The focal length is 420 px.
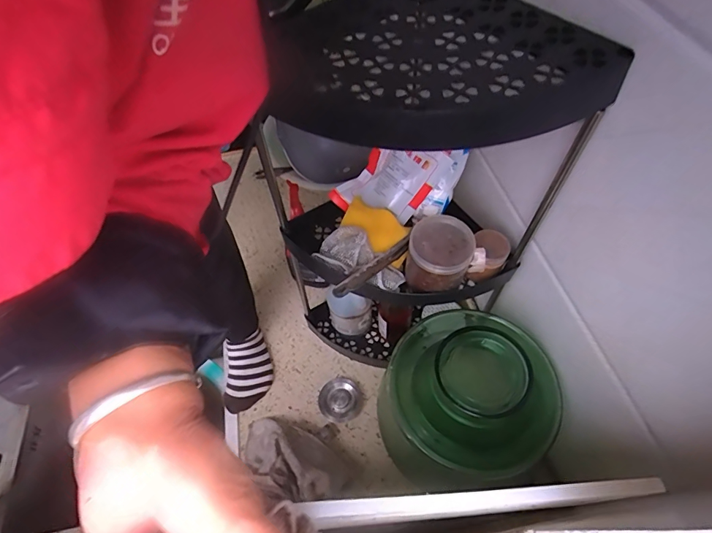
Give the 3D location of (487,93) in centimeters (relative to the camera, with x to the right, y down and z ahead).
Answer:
(10.3, -13.4, 32.4)

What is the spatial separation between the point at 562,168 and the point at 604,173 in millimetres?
39

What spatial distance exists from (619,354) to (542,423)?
0.427 feet

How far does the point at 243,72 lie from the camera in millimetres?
209

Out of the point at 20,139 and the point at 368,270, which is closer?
the point at 20,139

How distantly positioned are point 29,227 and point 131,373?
12.4 cm

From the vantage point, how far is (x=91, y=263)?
0.20m

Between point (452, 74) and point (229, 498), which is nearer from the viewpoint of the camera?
point (229, 498)

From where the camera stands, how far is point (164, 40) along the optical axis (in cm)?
16.3

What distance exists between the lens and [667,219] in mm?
369

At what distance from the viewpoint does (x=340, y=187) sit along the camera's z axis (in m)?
0.64

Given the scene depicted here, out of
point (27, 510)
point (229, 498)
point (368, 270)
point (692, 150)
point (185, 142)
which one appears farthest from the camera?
point (27, 510)

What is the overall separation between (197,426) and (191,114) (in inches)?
6.35

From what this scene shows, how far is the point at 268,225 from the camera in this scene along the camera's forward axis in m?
1.02

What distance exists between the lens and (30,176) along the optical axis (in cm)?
10.5

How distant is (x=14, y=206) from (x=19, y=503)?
0.93 m

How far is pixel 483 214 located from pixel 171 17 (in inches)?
23.40

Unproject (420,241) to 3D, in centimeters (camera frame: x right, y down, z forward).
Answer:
(8.1, -3.2, 52.6)

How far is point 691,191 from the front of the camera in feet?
1.10

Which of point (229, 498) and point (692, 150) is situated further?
point (692, 150)

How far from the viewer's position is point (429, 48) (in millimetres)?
360

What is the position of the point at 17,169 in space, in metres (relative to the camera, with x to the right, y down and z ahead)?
(-0.082, -0.024, 0.103)

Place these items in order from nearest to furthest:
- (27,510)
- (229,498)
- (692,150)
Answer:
(229,498) → (692,150) → (27,510)
